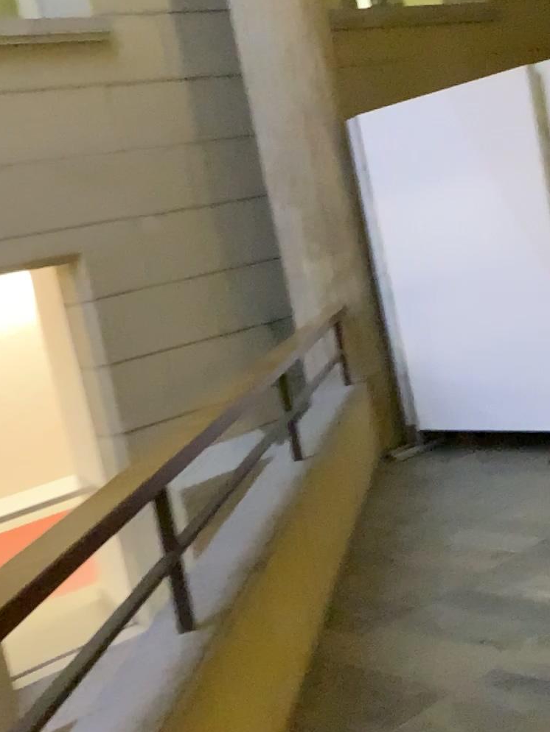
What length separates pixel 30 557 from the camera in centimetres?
214

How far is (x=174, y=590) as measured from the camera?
126 inches

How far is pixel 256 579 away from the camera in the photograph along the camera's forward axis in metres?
3.51

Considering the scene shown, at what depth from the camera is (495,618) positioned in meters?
3.90

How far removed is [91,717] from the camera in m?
2.49

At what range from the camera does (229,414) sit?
12.5 feet

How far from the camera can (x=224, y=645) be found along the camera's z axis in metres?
3.02
